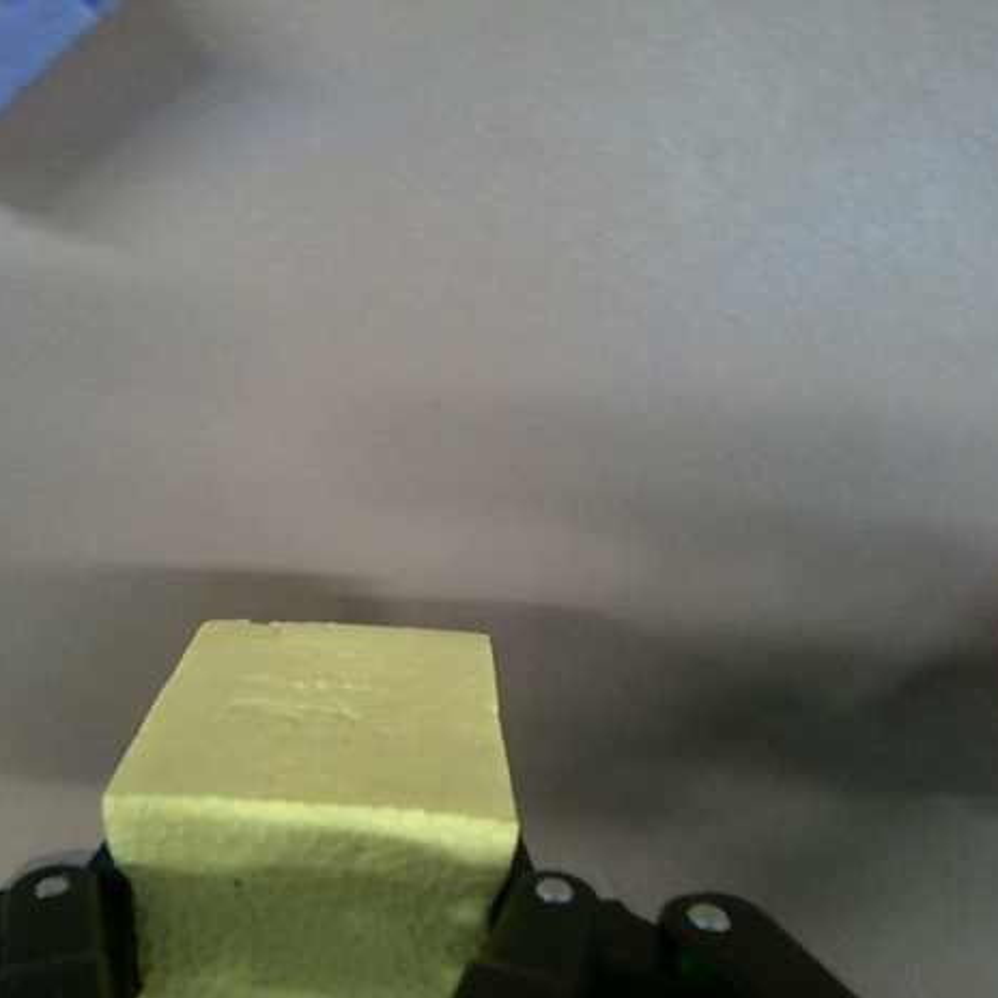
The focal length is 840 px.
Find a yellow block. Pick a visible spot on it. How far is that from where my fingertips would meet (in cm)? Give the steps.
Where the fingertips would meet: pixel (326, 841), depth ≈ 16.4 cm
Yellow block: pixel (312, 829), depth ≈ 11.5 cm
Forward = object depth − fingertip depth = 11.5 − 16.4 = -4.9 cm
Right of the fingertips ≈ 0.1 cm
Down from the fingertips ≈ -2.0 cm
Distance = √(forward² + right² + down²) = √((-4.9)² + 0.1² + (-2.0)²) = 5.3 cm
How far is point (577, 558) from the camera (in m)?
0.21
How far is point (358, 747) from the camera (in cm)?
12.8
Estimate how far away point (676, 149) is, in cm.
18.1
